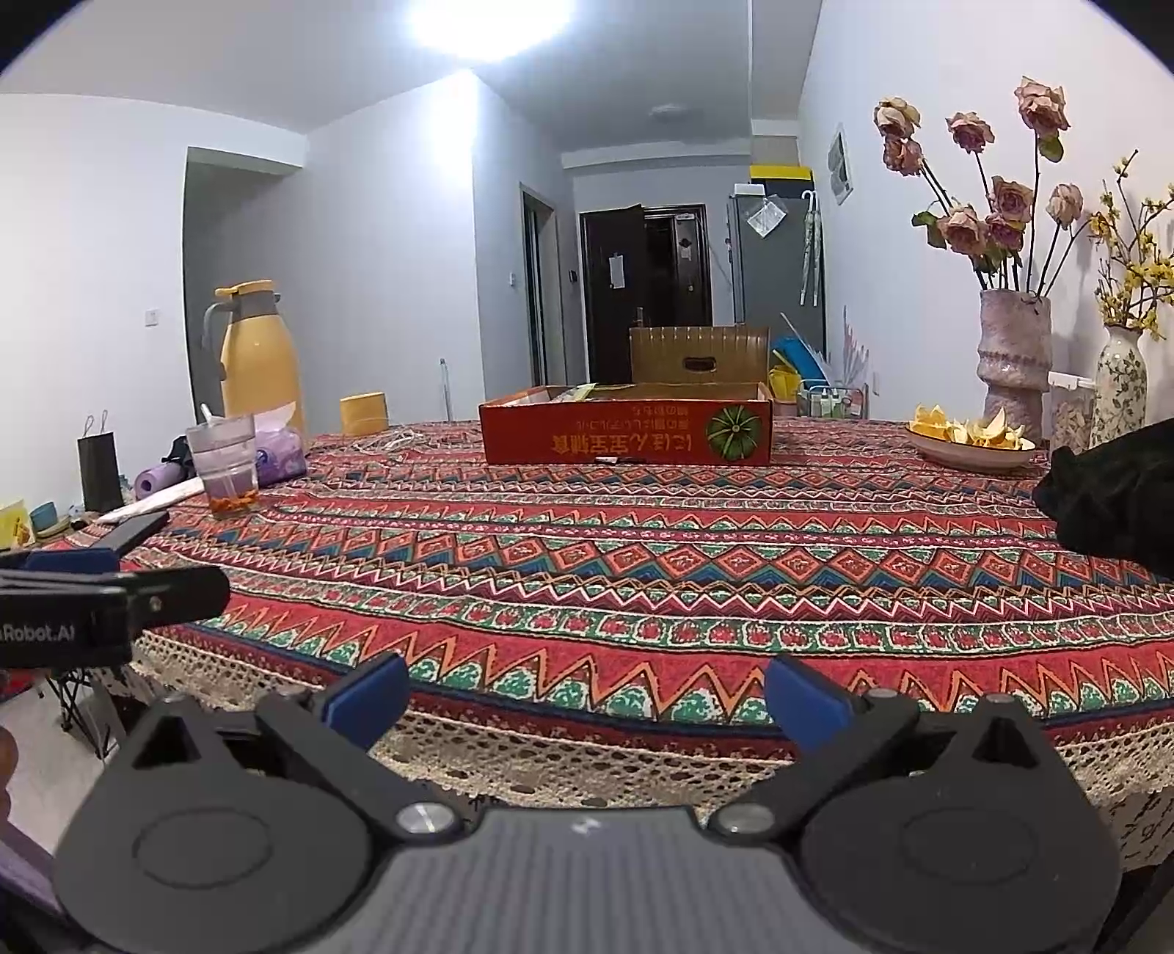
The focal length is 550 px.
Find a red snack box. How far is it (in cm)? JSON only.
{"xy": [621, 422], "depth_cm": 57.1}
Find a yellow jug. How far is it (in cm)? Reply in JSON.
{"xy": [258, 359], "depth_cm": 70.7}
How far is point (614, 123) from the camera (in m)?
3.489
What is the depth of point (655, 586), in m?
0.305
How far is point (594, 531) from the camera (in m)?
0.396
